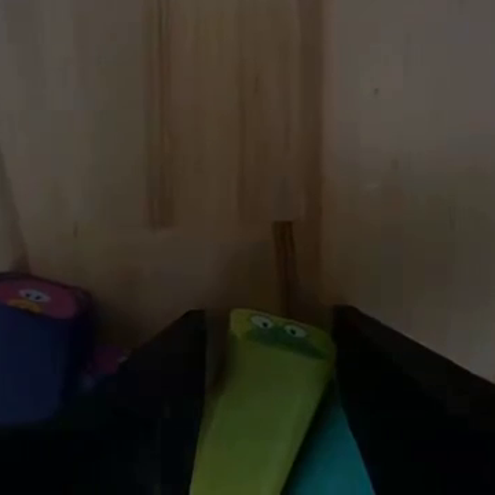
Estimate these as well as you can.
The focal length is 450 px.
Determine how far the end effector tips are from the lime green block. Roughly 0.8 inches.
